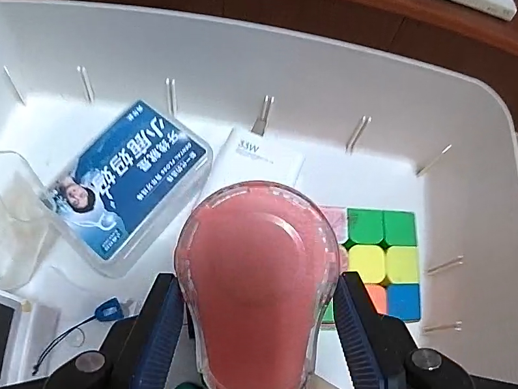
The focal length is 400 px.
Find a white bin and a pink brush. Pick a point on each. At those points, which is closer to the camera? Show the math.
White bin: at (502, 136), depth ≈ 17.9 cm
Pink brush: at (254, 293), depth ≈ 10.5 cm
Depths: 10.5 < 17.9
Closer to the camera: pink brush
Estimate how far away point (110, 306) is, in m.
0.18
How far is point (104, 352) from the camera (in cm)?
7.9
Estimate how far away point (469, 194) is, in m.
0.20
